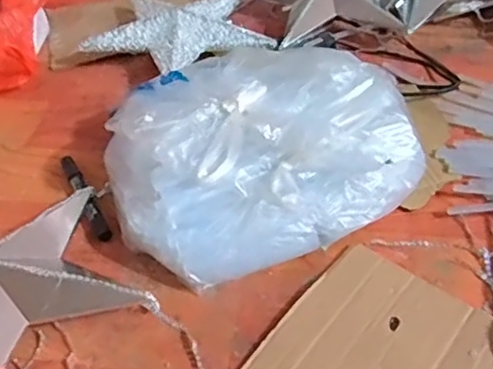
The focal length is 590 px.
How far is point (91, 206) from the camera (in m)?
0.60
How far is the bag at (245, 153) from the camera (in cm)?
59.1
